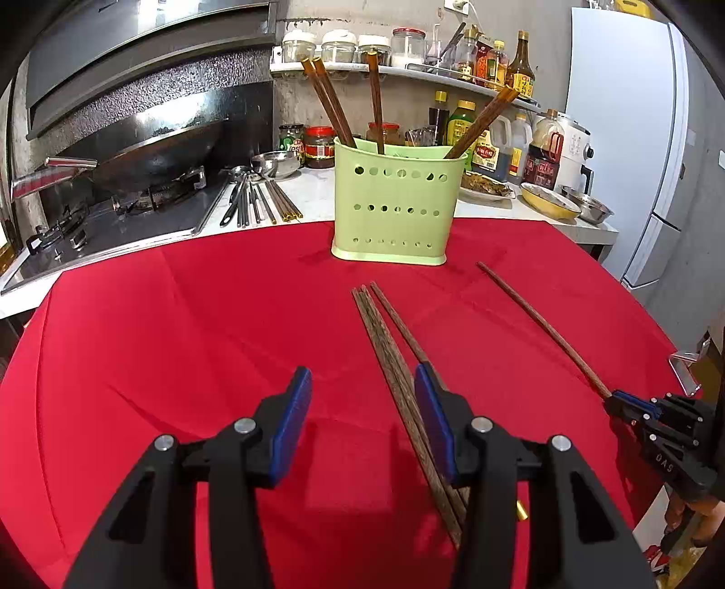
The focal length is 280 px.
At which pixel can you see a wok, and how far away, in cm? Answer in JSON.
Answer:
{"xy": [150, 159], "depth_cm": 33.0}

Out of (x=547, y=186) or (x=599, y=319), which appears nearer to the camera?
(x=599, y=319)

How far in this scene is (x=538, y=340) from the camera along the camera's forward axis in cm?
24.1

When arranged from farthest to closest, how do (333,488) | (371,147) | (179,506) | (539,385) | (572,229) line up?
(572,229), (371,147), (539,385), (333,488), (179,506)

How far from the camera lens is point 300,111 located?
0.62 metres

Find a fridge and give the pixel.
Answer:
(635, 136)

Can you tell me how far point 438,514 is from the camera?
0.13 metres

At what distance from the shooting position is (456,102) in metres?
0.66

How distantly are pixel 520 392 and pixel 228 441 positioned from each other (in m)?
0.22

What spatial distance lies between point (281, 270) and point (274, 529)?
25.3 centimetres

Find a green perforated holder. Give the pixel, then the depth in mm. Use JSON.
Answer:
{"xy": [394, 213], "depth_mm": 288}

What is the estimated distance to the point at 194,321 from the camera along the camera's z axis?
0.23 meters

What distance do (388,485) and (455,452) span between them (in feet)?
0.34

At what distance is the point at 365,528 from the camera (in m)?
0.12

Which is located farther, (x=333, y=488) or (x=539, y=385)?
(x=539, y=385)

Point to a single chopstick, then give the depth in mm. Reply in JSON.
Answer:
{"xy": [555, 335], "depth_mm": 244}

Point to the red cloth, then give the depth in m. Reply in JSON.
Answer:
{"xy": [181, 317], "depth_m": 0.235}

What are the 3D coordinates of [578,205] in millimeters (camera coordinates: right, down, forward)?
(644, -296, 606)

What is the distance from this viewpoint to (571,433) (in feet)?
0.53

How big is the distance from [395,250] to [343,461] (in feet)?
0.77

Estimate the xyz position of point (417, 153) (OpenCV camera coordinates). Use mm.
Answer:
(71, -193, 312)

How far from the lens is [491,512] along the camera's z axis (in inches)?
1.72
